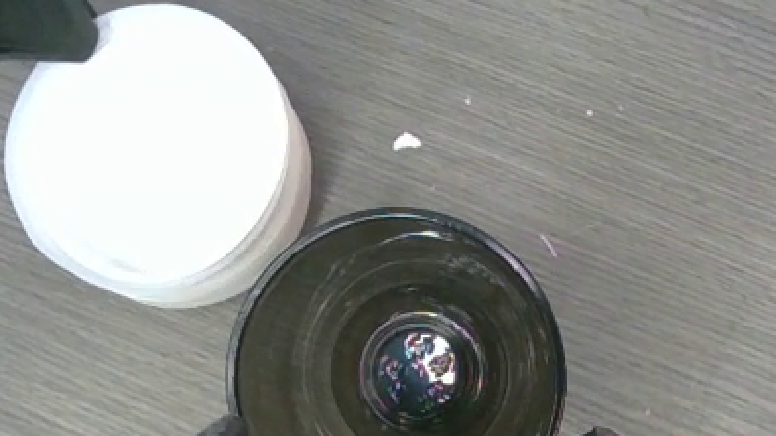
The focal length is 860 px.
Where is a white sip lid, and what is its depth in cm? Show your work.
Location: (158, 156)
Opposite edges: (57, 263), (261, 58)
Apparent span = sqrt((261 - 57)^2 + (263 - 58)^2) = 289 px
True span ≈ 9.1 cm
Depth = focal length * true span / apparent span = 860 * 9.1 / 289 = 27.1 cm
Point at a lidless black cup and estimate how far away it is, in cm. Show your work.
Location: (394, 344)
Opposite edges: (229, 378), (564, 378)
Apparent span = 564 - 229 = 335 px
True span ≈ 8.7 cm
Depth = focal length * true span / apparent span = 860 * 8.7 / 335 = 22.3 cm
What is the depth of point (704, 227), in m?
0.309
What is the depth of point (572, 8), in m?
0.314
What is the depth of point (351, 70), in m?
0.319
